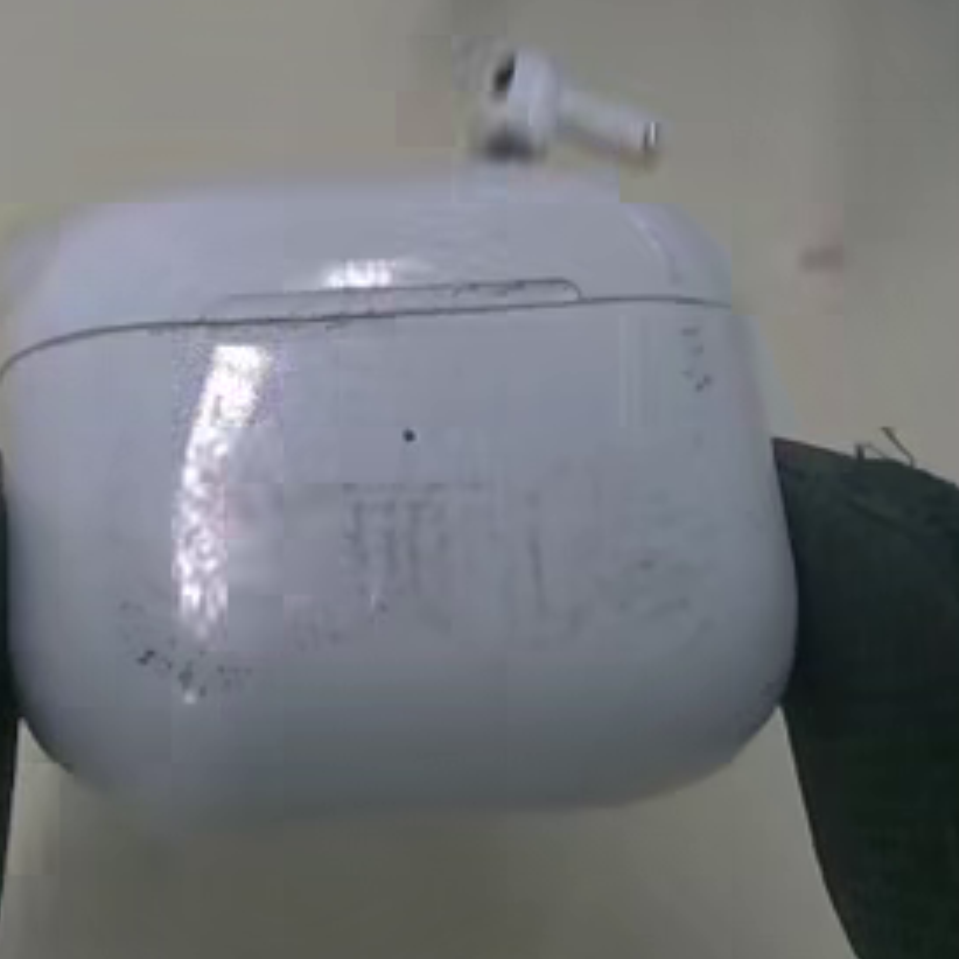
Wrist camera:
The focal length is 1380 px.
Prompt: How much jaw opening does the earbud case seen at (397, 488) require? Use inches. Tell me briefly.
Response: Edge to edge, the earbud case seen at (397, 488) spans 2.0 inches.

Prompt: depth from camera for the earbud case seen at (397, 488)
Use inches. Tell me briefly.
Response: The earbud case seen at (397, 488) sits 3.3 inches from the camera.

